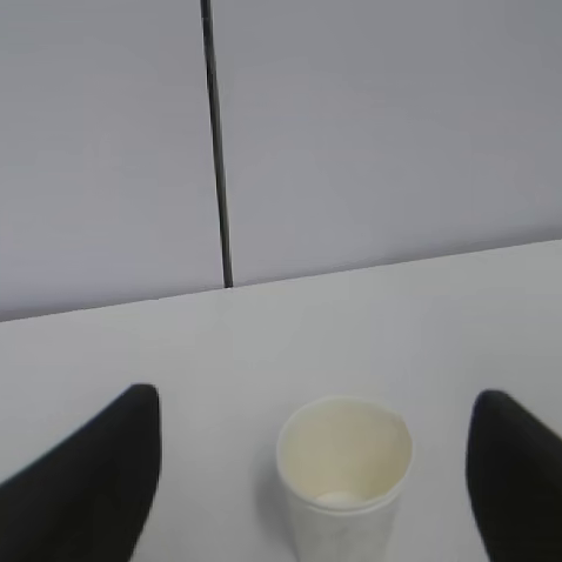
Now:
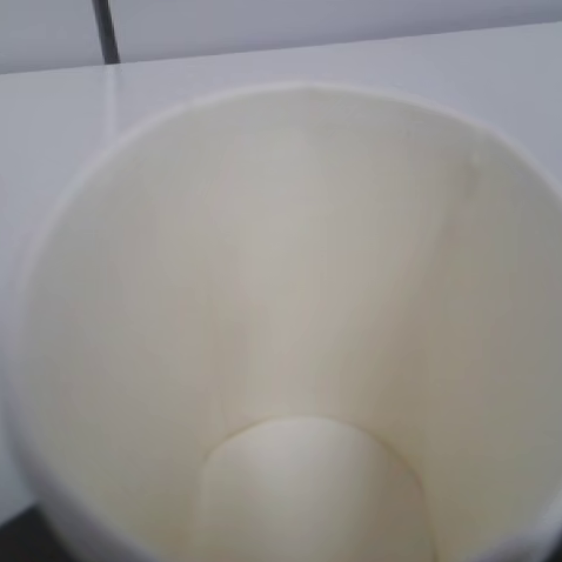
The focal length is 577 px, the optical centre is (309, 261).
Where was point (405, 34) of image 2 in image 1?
[395, 259]
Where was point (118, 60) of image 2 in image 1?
[231, 285]
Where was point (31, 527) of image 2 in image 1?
on the gripper
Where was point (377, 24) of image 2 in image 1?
[378, 255]
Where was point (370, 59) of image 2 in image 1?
[372, 284]
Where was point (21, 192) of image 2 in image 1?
[201, 381]
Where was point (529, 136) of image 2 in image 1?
[450, 346]
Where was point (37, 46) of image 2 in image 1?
[190, 281]
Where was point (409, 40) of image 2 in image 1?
[396, 267]
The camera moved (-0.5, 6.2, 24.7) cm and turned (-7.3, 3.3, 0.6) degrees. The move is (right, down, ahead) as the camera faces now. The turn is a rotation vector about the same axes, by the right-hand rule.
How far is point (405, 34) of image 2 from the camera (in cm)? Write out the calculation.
Match in image 1: (395, 259)
Lens distortion: small
With the camera's turn undone = (395, 259) rotated by (7.3, -3.3, -0.6) degrees = (361, 185)
Disparity in y = 185 - 34 = 151 px
Pixels from centre = 185 - 261 = -76 px
Depth = (focal length × move down - pixels from centre × move ahead) / disparity = (577 × 6.2 - (-76) × 24.7) / 151 = (3577.4 - (-1877.2)) / 151 = 5454.6 / 151 = 36.1 cm
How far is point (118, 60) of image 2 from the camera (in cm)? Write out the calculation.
Match in image 1: (231, 285)
Lens distortion: small
With the camera's turn undone = (231, 285) rotated by (7.3, -3.3, -0.6) degrees = (196, 212)
Disparity in y = 212 - 60 = 152 px
Pixels from centre = 212 - 261 = -49 px
Depth = (focal length × move down - pixels from centre × move ahead) / disparity = (577 × 6.2 - (-49) × 24.7) / 152 = (3577.4 - (-1210.3)) / 152 = 4787.7 / 152 = 31.5 cm
